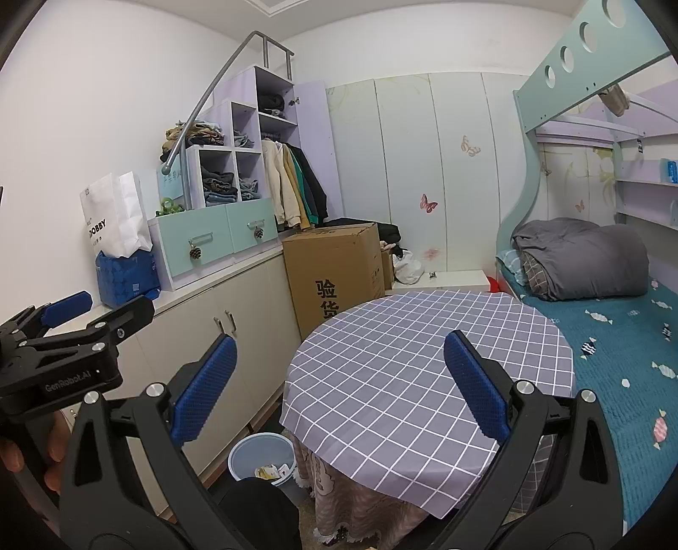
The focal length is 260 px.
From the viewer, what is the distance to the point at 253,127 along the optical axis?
136.2 cm

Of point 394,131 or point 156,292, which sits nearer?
point 156,292

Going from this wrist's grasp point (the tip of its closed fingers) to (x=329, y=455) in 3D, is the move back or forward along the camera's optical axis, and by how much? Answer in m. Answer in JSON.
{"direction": "forward", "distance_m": 0.135}

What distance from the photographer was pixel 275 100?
5.248 feet

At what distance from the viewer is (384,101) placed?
1598 millimetres

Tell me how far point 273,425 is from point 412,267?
4.121 ft

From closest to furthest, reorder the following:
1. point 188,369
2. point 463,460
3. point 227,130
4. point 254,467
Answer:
point 188,369 → point 463,460 → point 254,467 → point 227,130

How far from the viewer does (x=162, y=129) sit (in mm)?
1057

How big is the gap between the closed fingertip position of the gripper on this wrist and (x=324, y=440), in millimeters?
260

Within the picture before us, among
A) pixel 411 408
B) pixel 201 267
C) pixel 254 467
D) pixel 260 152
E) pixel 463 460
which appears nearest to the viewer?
pixel 463 460

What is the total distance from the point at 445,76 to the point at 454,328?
1.77 metres

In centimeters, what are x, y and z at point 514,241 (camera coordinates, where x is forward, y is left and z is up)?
(145.5, -116.5, 12.9)

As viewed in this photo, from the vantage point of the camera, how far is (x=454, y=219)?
1671 mm

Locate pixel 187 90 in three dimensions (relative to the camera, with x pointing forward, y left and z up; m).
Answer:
(1.164, 0.945, 1.061)

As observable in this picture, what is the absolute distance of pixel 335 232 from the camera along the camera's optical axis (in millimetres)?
1313

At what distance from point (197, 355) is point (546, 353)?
3.412 ft

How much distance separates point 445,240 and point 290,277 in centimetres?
109.5

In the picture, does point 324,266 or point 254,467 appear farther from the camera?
point 324,266

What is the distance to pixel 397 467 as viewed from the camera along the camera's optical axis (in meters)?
0.23

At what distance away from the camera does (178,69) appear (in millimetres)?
1053

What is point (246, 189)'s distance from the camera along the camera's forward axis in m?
1.34

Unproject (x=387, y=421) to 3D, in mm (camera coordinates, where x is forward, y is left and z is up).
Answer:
(308, -67, -223)

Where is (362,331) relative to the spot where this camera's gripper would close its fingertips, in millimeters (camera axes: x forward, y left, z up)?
(441, -51, -122)

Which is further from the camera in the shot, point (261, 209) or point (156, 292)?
point (261, 209)

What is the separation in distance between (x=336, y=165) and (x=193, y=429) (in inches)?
74.50

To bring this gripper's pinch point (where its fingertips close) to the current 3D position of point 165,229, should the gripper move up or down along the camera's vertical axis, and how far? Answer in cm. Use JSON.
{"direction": "up", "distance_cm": 15.4}

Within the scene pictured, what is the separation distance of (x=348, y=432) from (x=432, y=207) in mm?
1655
